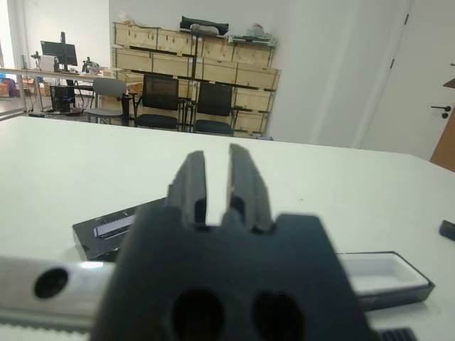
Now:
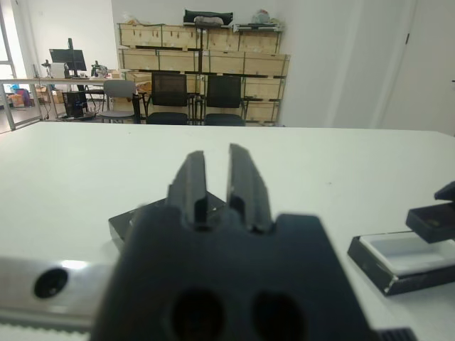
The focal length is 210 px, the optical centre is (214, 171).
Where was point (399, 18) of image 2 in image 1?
[385, 44]
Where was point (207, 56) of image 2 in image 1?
[201, 63]
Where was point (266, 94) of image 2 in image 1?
[255, 105]
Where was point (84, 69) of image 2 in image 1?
[75, 64]
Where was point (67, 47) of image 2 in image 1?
[59, 40]
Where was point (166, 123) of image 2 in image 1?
[155, 125]
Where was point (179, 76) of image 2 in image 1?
[172, 80]
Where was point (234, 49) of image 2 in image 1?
[228, 59]
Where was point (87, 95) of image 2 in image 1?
[75, 90]
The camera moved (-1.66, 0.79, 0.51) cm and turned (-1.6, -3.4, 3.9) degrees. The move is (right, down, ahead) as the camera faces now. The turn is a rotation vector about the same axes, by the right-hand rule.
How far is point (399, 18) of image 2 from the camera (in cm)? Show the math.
Match in image 1: (385, 44)
Lens distortion: too large to triangulate
Depth by eye ≈ 180.1 cm
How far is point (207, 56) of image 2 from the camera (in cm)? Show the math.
Match in image 1: (201, 63)
Lens distortion: small
Corrected for the turn = (201, 63) rotated by (1.6, 3.4, -3.9) degrees = (206, 57)
Shift in x = 206 − 207 = -1 px, too small to triangulate
Depth by eye ≈ 236.1 cm
